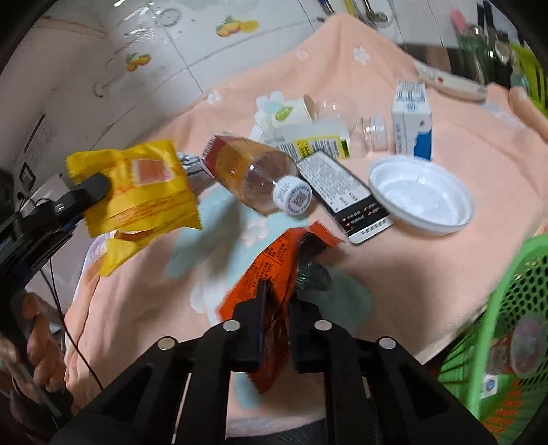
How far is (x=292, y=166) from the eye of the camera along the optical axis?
19.5cm

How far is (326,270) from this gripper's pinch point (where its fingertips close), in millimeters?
44

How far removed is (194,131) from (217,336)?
472mm

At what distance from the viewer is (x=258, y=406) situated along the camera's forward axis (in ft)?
0.342

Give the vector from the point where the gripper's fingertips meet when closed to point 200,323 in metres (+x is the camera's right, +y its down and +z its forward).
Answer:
(-0.065, 0.043, 0.035)

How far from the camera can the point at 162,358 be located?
0.057 m

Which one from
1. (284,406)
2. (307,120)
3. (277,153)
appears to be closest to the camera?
(284,406)

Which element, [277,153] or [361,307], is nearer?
[361,307]

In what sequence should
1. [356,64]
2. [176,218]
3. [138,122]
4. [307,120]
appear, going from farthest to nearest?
[138,122] > [356,64] > [307,120] > [176,218]

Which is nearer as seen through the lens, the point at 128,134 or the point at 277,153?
the point at 277,153

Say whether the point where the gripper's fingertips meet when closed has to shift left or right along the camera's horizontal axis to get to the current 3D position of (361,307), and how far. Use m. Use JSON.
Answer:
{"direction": "right", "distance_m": 0.056}

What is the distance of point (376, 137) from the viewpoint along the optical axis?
197 millimetres

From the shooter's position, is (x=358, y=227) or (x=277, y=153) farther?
(x=277, y=153)

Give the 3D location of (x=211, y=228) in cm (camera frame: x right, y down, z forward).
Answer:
(-7.6, -0.5, 25.0)

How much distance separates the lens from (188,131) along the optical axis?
0.419 meters

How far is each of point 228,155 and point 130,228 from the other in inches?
5.23

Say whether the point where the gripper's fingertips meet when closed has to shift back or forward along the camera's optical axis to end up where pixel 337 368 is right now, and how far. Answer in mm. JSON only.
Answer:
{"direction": "back", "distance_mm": 75}

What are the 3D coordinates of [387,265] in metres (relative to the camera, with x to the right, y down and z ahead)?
(0.081, 0.023, 0.133)

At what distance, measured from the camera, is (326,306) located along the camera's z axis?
13.4 cm

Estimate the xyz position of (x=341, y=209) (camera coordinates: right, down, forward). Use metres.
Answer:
(0.054, -0.019, 0.160)

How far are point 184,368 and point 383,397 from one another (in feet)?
0.236

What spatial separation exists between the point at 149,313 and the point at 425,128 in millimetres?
343

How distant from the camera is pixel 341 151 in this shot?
0.224m

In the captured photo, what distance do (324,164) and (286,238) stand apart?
0.411ft

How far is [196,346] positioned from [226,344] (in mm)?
11

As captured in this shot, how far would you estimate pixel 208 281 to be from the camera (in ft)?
0.637

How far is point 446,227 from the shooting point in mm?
105
